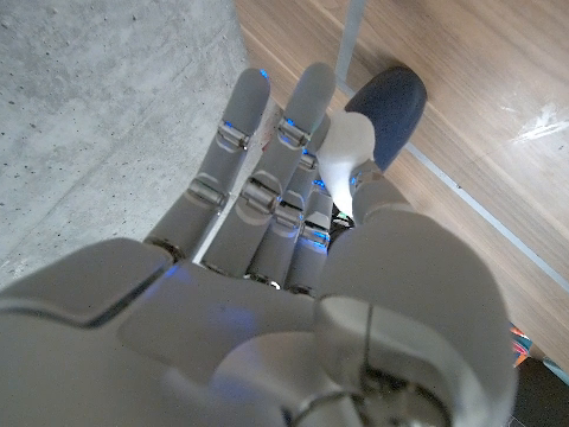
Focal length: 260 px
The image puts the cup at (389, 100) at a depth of 272 mm.
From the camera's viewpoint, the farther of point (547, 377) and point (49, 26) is point (547, 377).
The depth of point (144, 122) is 497 mm.
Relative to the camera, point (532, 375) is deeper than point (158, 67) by 346 mm.
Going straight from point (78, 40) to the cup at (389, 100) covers 365 mm.
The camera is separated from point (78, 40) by 336 mm.
